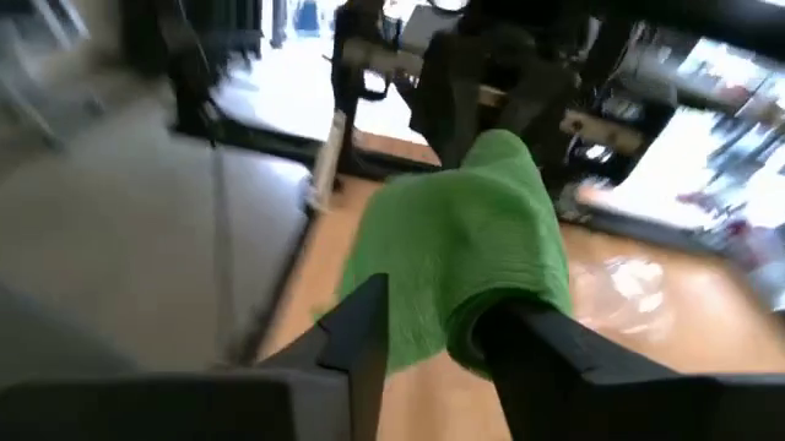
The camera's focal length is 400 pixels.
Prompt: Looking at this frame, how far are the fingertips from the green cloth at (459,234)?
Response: 2.1 centimetres.

